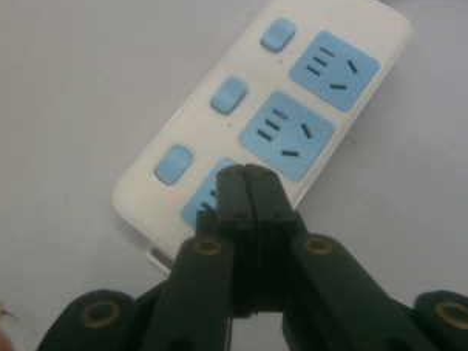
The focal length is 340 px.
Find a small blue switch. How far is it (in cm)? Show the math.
Location: (175, 164)
Edge pixels: (160, 180), (186, 150)
Apparent size = √((186 - 160)² + (180 - 150)²) = 40 px
True size ≈ 1.8 cm
Depth = focal length × true size / apparent size = 340 × 1.8 / 40 = 15.3 cm
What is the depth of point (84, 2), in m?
0.21
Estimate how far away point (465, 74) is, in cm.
19.5
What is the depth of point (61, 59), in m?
0.20
